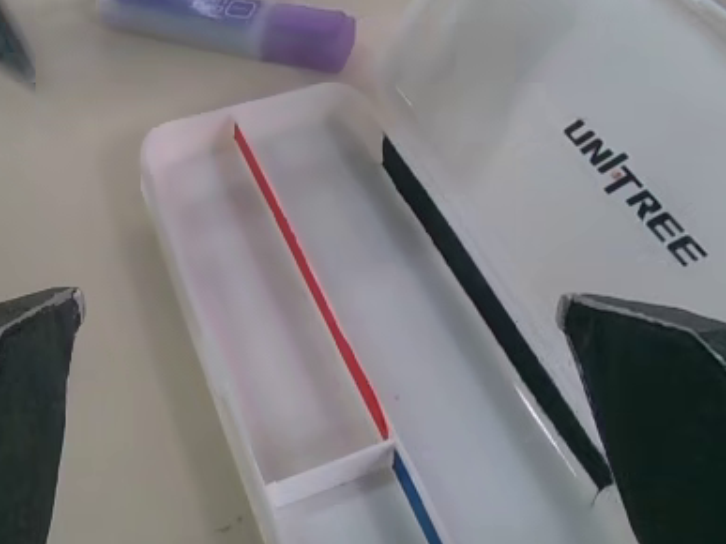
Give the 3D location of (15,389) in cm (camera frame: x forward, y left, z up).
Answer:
(7.6, 3.7, -1.3)

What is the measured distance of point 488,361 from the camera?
0.223m

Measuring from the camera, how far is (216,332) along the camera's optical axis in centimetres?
22.9

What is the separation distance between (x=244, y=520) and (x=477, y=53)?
0.162m

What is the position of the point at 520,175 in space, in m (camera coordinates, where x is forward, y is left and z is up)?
(0.235, -0.048, 0.030)

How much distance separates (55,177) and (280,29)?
110 millimetres

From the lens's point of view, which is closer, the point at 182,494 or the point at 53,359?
the point at 53,359

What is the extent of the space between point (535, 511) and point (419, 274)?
7.6 centimetres

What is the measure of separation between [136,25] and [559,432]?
0.234 m

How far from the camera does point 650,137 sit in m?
0.205

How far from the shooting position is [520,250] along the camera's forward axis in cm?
23.4

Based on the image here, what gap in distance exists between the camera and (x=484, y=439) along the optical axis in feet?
0.695

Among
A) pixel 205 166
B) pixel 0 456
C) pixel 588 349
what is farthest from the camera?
pixel 205 166

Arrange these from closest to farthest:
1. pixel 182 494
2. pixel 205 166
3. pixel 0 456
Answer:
1. pixel 0 456
2. pixel 182 494
3. pixel 205 166

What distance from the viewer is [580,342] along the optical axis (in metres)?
0.102

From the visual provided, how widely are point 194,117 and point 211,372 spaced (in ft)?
0.312

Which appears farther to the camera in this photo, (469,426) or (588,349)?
(469,426)

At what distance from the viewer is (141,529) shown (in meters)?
0.194

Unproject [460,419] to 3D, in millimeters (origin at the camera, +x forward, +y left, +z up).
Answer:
(214, -27, -41)

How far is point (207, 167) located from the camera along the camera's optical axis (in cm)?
26.5

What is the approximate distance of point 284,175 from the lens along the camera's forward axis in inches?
10.29

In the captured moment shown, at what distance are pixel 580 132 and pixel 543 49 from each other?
0.030 metres

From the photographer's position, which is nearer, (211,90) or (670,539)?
(670,539)
